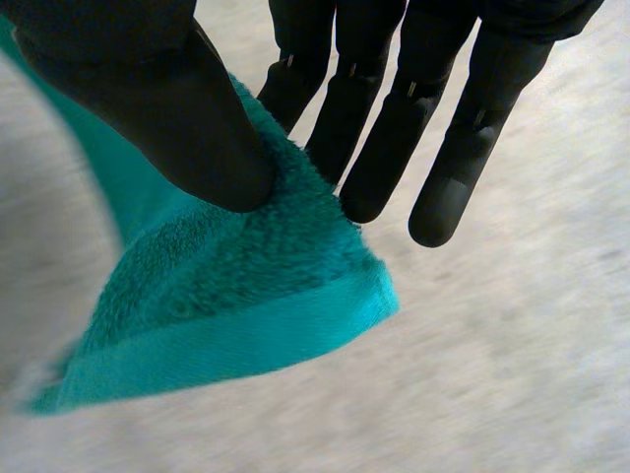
Need the camera-distance difference: the point at <33, 154> minus the point at <153, 416>.

around 0.071 metres

Need the camera-distance difference: the point at <21, 128> minus the point at <173, 410>.

around 0.075 metres

Please give distance of the point at <42, 428> from the point at <23, 387>.

around 0.053 metres

From this vantage point, how far off is the point at <22, 283>?

around 0.484 metres

please estimate depth for the point at <23, 387>

around 0.455 metres

Depth to the point at <42, 428>, please.

around 0.446 metres

Tell me how far it is between the point at <21, 128> and the point at <22, 283>.

around 0.219 metres

